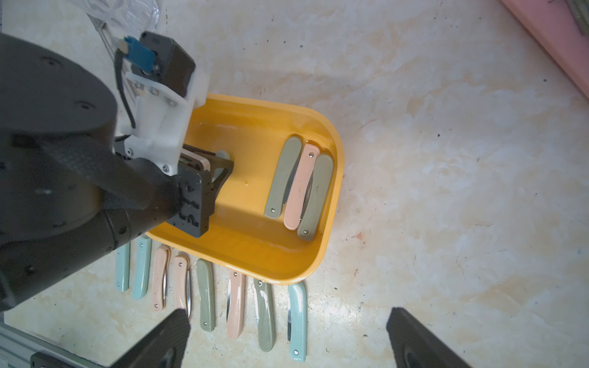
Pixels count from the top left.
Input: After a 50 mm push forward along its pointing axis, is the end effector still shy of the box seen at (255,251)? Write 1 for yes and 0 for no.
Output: 1
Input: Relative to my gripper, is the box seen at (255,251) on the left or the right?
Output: left
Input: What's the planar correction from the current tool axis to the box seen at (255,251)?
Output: 44 mm left, then 82 mm down
